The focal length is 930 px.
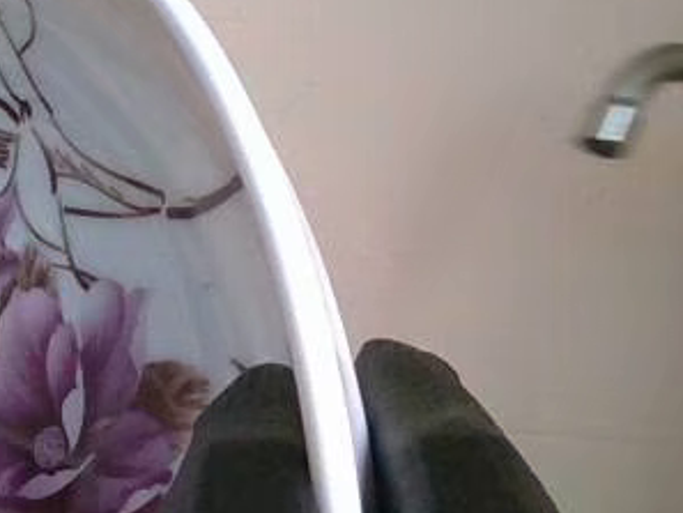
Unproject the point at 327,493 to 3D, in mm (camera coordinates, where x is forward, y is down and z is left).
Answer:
(68, 18, 1)

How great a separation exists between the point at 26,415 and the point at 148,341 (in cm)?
2.6

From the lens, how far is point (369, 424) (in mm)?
79

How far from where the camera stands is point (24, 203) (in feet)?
0.46

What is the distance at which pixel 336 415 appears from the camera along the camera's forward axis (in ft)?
0.24

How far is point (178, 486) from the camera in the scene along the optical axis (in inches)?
2.69

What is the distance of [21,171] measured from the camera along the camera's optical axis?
14.1cm

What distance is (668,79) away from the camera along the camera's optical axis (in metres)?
0.50

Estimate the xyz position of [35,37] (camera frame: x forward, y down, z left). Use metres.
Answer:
(0.130, -0.031, 0.043)

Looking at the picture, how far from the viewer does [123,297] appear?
5.01 inches

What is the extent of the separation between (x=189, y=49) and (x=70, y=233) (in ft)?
0.17

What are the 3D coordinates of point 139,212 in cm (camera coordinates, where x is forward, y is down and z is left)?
(12.6, -0.6, 2.8)

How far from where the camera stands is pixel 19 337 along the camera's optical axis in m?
0.14

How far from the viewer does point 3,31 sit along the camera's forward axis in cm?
13.4
